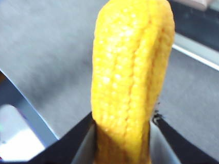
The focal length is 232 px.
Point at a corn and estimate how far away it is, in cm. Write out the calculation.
Location: (129, 90)
Edge pixels: (91, 90), (158, 96)
Size in pixels = √((158 − 91)² + (96 − 90)²) = 67 px
Real size ≈ 3.2 cm
Depth = focal length × real size / size in pixels = 232 × 3.2 / 67 = 11.1 cm
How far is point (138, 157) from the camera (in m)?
0.113
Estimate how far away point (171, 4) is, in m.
0.342
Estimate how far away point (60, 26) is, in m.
0.597
